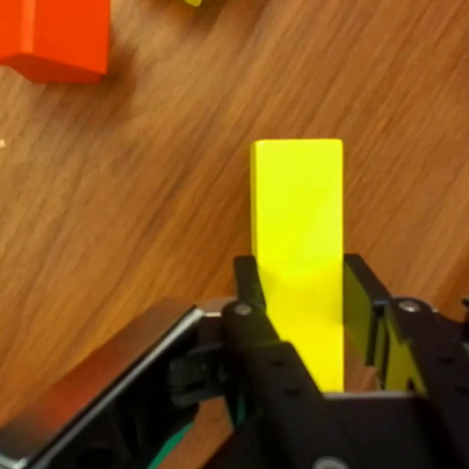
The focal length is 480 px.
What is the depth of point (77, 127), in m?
0.182
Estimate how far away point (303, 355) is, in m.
0.159
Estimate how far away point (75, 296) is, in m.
0.187
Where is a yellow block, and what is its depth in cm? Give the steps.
Position in the image: (296, 165)
Opposite edges: (257, 265), (342, 265)
Span in the image = 342 - 257 = 85 px
Real span ≈ 2.8 cm
Distance from the camera = focal length · real span / span in the image = 480 · 2.8 / 85 = 15.8 cm
